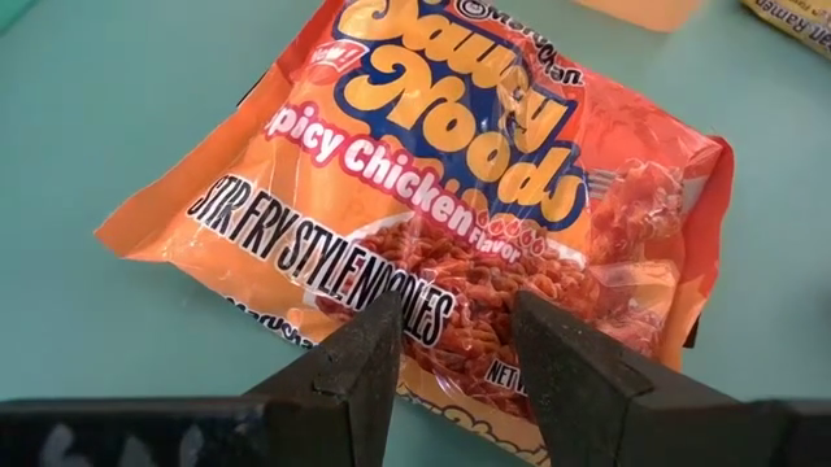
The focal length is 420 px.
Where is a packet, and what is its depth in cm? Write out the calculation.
Location: (434, 166)
Opposite edges: (245, 100), (691, 325)
Size in the image = sqrt((691 - 245)^2 + (325 - 100)^2) = 500 px
Physical size: about 12.9 cm
Depth = focal length * physical size / size in the image = 420 * 12.9 / 500 = 10.8 cm
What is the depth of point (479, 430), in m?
0.100
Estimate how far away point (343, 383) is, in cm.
6.1
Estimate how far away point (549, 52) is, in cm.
11.9
